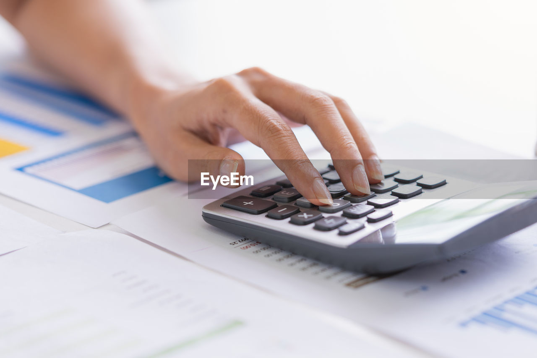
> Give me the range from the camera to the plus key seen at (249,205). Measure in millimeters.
397 millimeters
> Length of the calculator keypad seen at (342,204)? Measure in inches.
4.3 inches
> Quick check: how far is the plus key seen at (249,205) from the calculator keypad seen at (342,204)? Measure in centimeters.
4.6 centimeters
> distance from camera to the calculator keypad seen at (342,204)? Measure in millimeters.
386 millimeters
